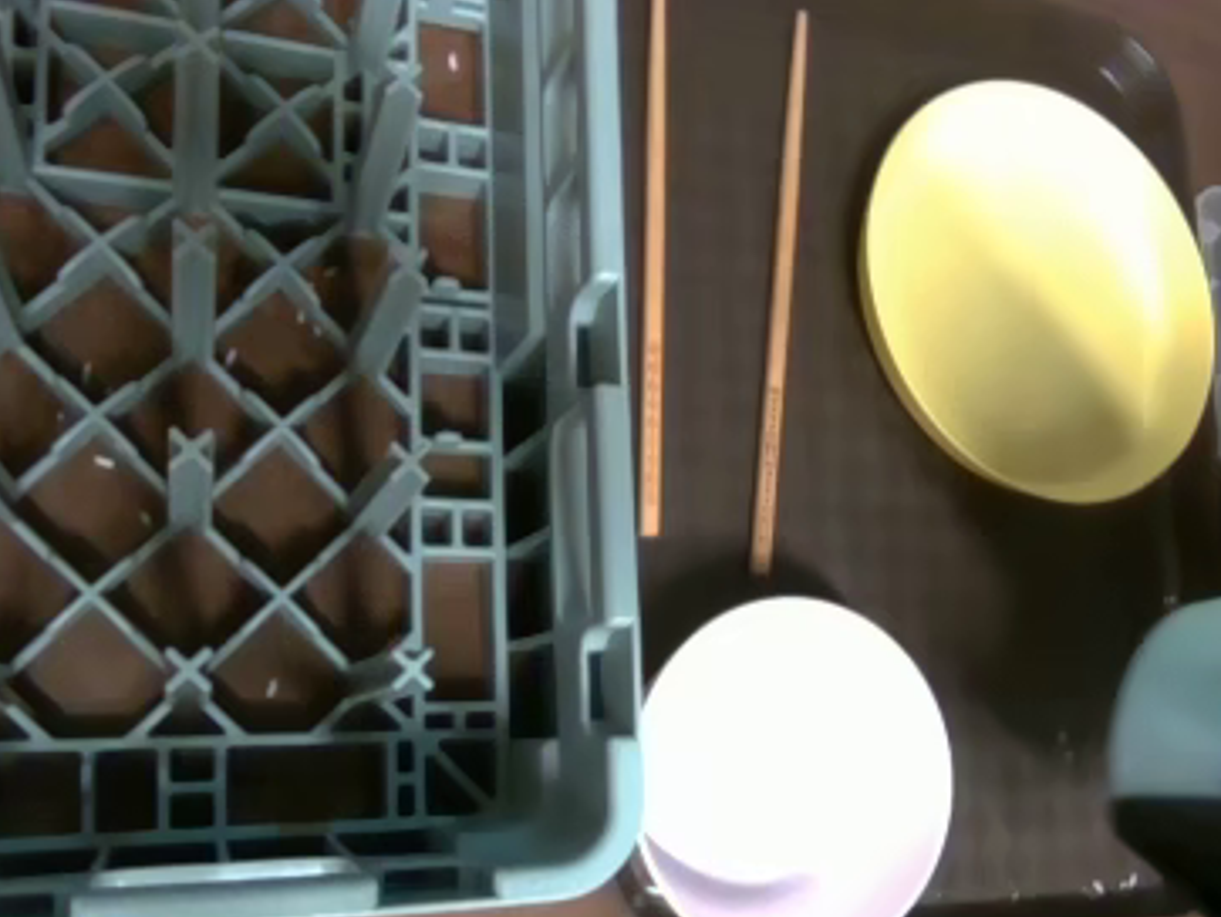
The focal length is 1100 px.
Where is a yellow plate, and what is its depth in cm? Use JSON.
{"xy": [1033, 288], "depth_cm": 47.8}
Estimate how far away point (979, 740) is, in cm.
44.2
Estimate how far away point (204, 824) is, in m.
0.325
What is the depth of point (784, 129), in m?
0.443
